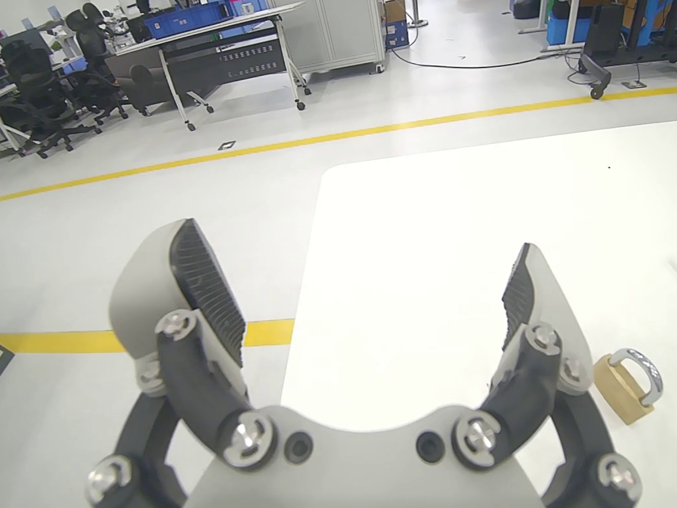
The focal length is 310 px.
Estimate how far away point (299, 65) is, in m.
2.897
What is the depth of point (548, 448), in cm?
22.0
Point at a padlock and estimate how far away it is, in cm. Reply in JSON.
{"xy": [615, 383], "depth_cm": 22.1}
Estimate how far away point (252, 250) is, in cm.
148.7
